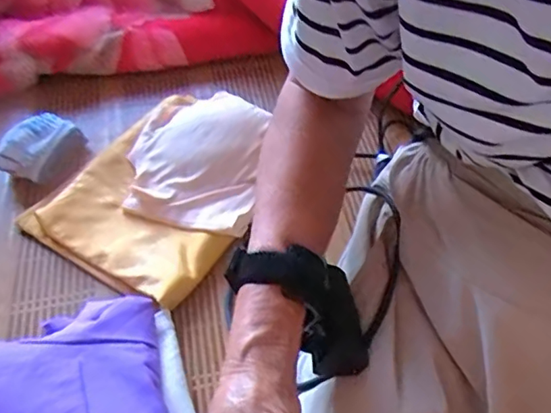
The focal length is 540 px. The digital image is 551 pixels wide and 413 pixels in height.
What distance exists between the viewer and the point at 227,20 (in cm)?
69.0

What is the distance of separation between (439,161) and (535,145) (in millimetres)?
126

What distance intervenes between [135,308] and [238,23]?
40.9 cm

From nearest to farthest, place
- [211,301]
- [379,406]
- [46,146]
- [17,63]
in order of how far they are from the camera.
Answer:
[379,406], [211,301], [46,146], [17,63]

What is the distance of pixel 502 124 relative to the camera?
0.245 metres

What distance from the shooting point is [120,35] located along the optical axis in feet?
2.191

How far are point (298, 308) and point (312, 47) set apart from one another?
0.152 meters

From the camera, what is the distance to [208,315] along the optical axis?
49.4 cm

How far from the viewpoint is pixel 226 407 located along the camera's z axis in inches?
10.80

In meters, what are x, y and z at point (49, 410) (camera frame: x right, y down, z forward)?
(-0.151, 0.137, 0.376)

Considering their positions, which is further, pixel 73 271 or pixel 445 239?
pixel 73 271

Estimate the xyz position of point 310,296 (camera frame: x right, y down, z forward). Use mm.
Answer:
(21, 54, 327)

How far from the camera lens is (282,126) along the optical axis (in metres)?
0.362

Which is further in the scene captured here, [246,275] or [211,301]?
[211,301]

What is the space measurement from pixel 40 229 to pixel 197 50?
29.0 cm

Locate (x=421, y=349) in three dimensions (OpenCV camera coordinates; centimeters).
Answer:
(9.7, 9.5, 35.7)

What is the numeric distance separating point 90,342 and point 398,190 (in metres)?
0.261

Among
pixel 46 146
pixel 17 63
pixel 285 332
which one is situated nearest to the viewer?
pixel 285 332

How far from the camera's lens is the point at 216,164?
54.0 centimetres

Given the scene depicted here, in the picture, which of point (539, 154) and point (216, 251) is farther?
point (216, 251)

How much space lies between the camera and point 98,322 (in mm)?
438

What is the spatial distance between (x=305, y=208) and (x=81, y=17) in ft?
1.572

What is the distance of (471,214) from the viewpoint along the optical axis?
0.333 meters
